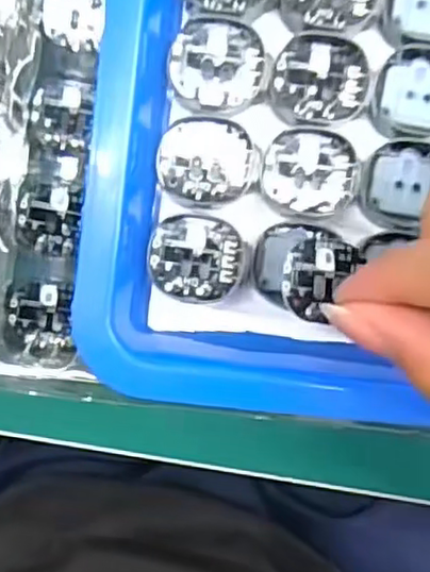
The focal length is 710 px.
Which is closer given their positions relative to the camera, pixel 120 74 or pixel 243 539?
pixel 120 74

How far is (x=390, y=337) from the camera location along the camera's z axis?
0.510ft

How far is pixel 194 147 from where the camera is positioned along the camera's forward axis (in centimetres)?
20.2

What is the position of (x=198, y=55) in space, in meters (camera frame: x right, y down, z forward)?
(-0.005, -0.065, 0.201)

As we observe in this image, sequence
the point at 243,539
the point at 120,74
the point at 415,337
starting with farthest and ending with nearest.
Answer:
the point at 243,539 > the point at 120,74 > the point at 415,337

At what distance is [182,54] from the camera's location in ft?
0.659

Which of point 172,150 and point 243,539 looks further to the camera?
point 243,539

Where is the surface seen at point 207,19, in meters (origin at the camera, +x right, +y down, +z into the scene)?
(-0.002, -0.075, 0.200)

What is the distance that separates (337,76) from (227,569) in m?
0.230

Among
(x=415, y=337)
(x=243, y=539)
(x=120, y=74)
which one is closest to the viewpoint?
(x=415, y=337)

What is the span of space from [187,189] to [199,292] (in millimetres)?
30

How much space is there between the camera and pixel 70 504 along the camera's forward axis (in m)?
0.354

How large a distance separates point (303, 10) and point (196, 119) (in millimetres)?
45

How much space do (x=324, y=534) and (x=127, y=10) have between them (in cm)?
24.7

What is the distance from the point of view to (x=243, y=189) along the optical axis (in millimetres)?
205

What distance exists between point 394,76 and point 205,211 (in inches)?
2.68

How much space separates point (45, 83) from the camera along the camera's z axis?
0.230m

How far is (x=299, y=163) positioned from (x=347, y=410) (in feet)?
0.243

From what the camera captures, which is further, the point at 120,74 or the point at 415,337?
the point at 120,74

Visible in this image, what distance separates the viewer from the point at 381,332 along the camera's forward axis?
15.6 centimetres

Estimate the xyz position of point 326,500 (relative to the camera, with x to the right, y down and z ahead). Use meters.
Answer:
(0.052, 0.101, 0.332)

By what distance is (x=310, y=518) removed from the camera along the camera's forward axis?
0.331m

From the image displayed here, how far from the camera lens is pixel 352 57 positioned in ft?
0.666
